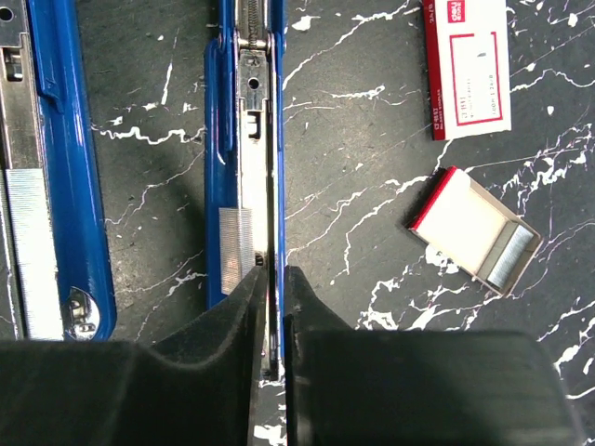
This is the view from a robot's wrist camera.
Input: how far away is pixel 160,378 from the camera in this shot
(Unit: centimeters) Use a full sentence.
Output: From where the picture was taken, pixel 160,378 is about 4.8 cm away.
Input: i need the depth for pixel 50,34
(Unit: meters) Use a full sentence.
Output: The camera sees pixel 50,34 at a depth of 0.141 m.
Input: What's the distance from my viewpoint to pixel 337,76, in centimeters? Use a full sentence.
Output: Pixel 337,76 appears at a camera distance of 18.9 cm.
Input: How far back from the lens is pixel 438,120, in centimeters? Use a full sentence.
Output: The distance from the camera to pixel 438,120 is 19.9 cm.
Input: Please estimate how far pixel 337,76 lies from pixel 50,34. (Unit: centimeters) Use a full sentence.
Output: The real-world distance between pixel 337,76 and pixel 50,34 is approximately 11.7 cm.
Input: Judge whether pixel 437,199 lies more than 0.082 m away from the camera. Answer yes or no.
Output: Yes.
